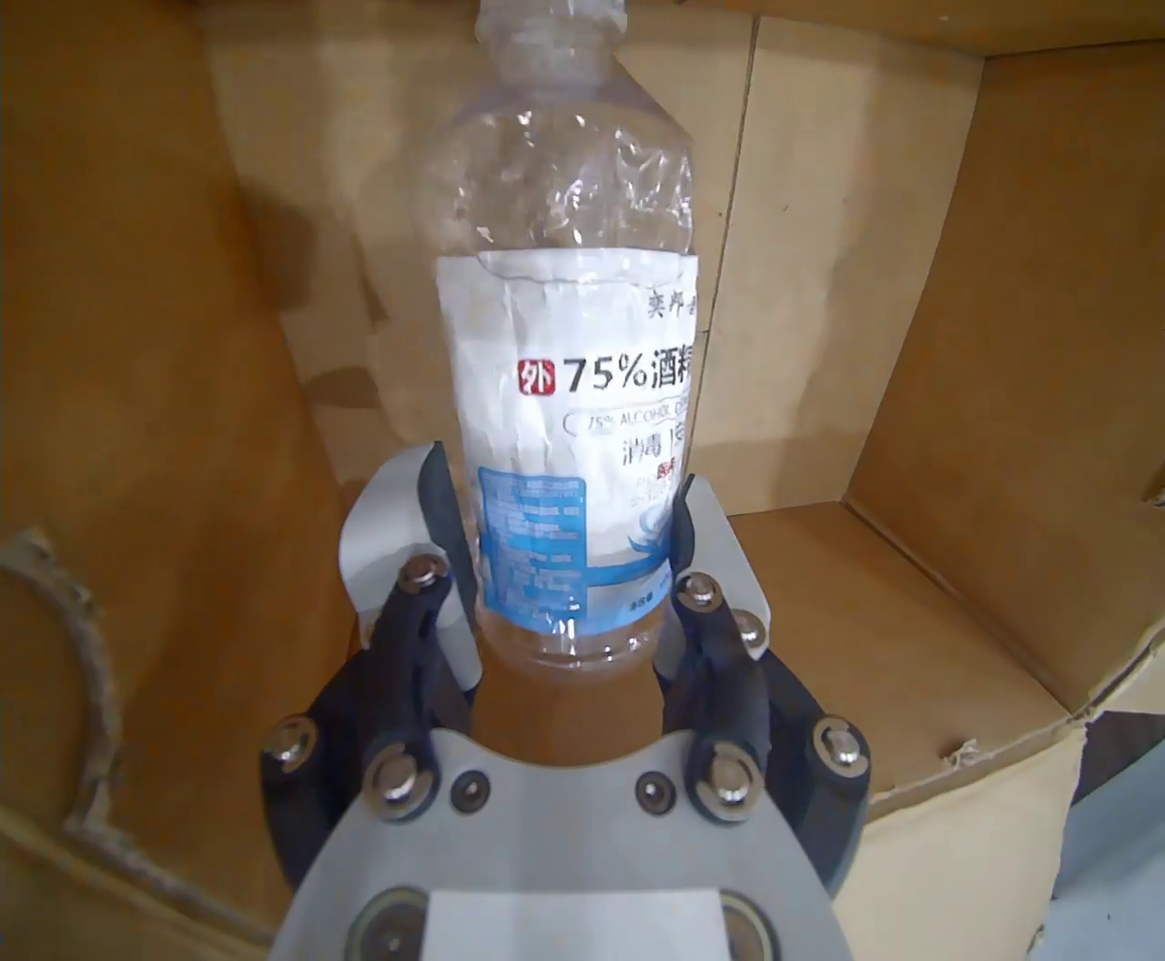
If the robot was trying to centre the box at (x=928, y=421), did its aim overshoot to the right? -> no
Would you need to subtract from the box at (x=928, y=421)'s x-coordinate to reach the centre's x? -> yes
